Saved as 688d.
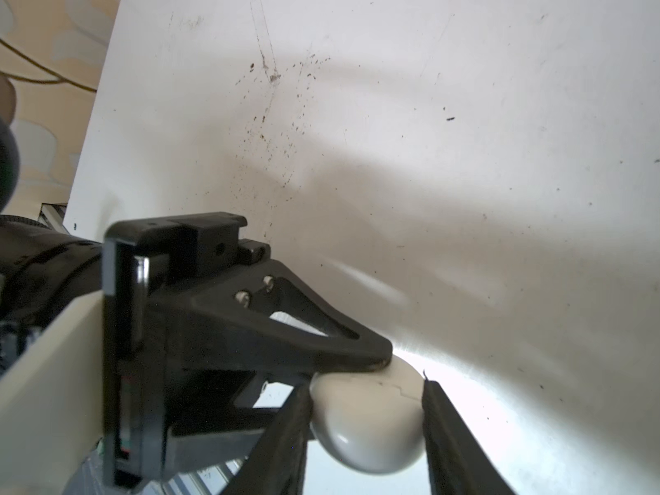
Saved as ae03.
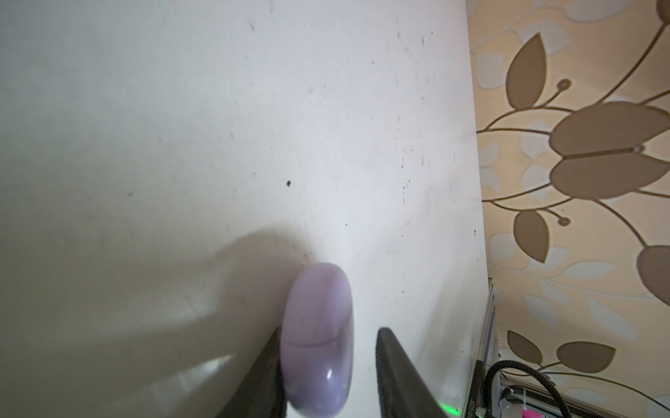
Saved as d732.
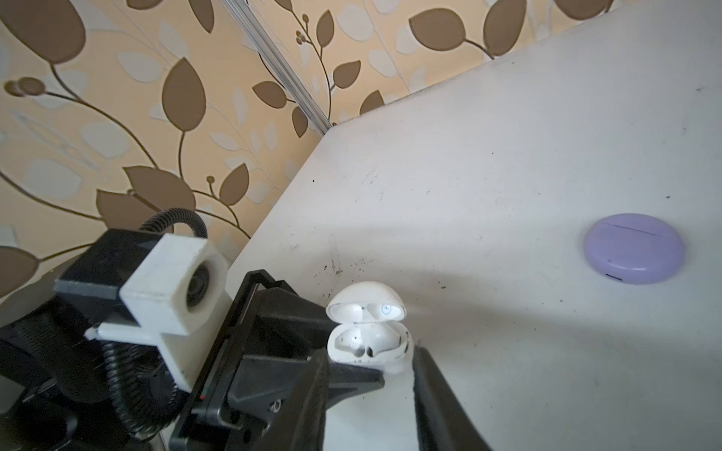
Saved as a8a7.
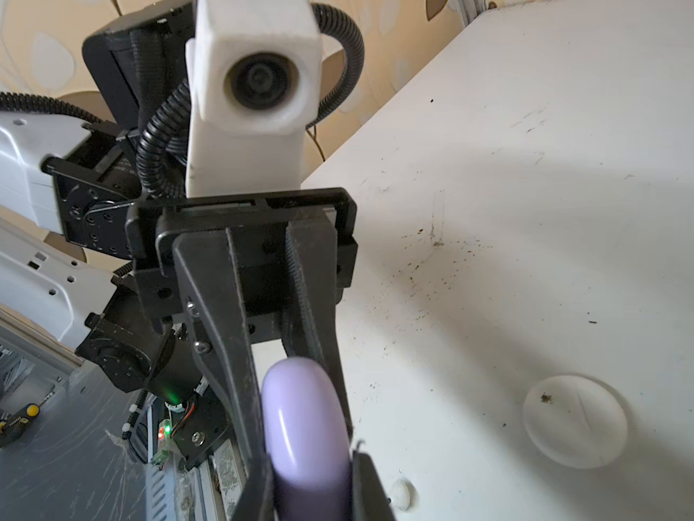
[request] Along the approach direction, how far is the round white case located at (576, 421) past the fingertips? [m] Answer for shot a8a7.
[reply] Approximately 0.095 m.
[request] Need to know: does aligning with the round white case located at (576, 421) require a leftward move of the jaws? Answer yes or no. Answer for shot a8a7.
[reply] No.
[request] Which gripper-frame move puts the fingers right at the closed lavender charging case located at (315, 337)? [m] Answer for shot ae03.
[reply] 0.006 m left, 0.020 m up, 0.013 m back.
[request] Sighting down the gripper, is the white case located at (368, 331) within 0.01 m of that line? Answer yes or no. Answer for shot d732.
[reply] No.
